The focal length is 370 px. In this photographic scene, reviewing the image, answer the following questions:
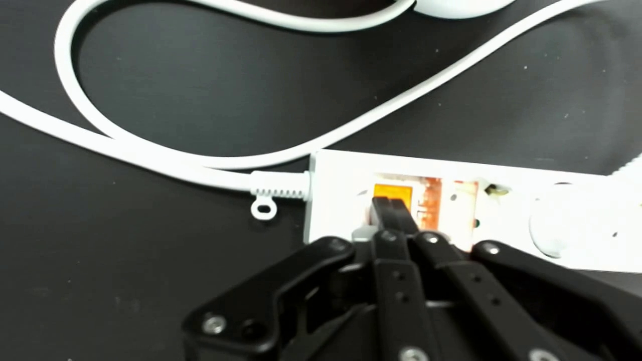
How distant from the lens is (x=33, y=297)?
0.624ft

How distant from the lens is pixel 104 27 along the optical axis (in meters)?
0.189

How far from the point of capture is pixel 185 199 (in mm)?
198

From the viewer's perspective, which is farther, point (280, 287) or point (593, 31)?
point (593, 31)

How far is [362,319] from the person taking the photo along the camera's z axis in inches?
3.57

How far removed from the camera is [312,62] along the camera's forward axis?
20.4 cm

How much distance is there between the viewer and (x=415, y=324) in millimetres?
78

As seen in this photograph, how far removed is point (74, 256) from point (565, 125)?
0.950ft

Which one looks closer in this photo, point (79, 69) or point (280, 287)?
point (280, 287)

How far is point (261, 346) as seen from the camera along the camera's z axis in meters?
0.088

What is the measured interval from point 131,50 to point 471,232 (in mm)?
199

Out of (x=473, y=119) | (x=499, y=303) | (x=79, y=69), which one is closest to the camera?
(x=499, y=303)

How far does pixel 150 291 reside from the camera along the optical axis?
197 millimetres

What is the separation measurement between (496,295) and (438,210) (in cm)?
9.6

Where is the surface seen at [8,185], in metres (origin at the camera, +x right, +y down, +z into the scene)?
(-0.159, 0.002, 0.186)

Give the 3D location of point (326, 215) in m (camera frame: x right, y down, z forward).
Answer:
(0.002, 0.016, 0.178)

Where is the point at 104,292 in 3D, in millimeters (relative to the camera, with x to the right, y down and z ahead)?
(-115, 58, 195)

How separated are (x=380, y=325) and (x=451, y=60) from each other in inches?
7.13

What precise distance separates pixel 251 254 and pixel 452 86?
0.494 feet

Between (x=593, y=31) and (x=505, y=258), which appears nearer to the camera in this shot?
(x=505, y=258)

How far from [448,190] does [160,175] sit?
150 millimetres

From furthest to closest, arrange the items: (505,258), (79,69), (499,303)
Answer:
1. (79,69)
2. (505,258)
3. (499,303)

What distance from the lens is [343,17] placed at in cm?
20.5
